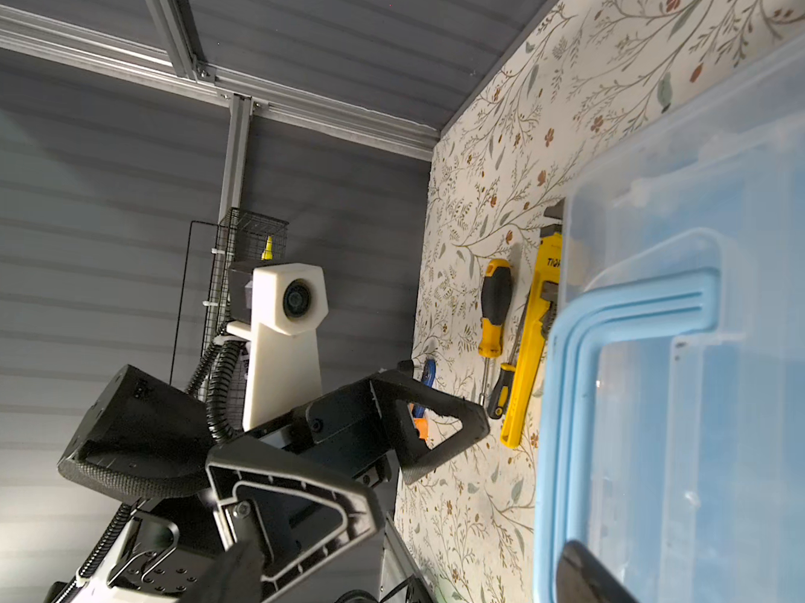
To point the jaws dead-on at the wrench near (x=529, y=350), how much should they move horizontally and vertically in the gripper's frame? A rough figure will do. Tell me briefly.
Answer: Go 5 inches to the right and 4 inches down.
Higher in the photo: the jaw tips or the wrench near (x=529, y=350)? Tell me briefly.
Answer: In the photo, the wrench near (x=529, y=350) appears higher than the jaw tips.
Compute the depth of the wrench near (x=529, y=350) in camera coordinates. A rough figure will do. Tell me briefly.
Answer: Maybe 16 inches.
